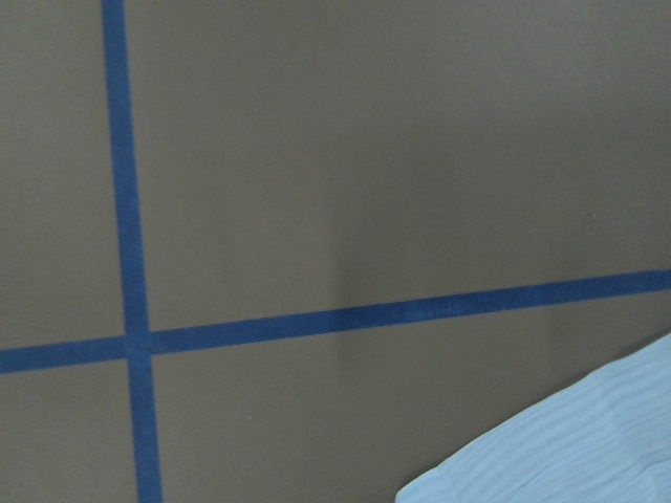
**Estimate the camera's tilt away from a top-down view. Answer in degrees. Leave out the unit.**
6

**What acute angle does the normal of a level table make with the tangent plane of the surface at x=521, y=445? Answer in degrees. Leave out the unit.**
87

